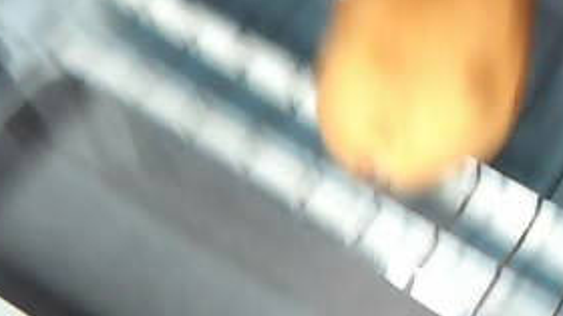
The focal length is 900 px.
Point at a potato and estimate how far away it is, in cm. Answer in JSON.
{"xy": [423, 43], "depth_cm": 26.6}
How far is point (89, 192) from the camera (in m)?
0.374
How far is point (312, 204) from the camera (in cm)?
33.1
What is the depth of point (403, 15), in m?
0.267
